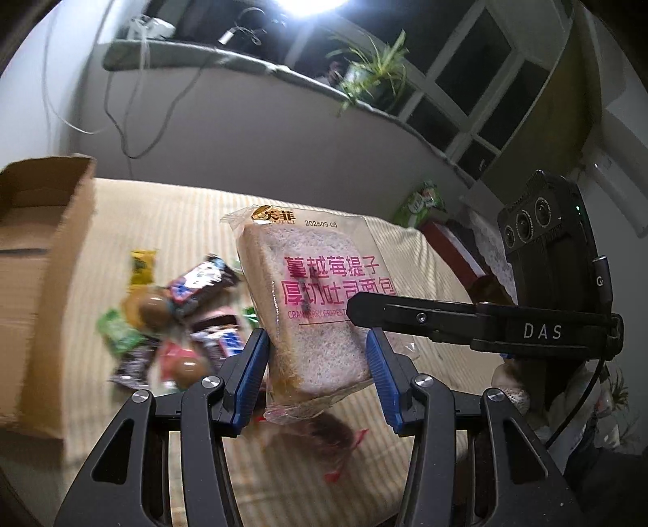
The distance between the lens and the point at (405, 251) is 45.6 centimetres.
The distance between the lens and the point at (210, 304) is 20.2 centimetres.
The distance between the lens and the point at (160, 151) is 48.9 centimetres.
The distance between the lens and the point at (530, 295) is 11.7 centimetres.
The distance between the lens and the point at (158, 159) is 50.2 centimetres.
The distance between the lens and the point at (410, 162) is 83.2 centimetres.
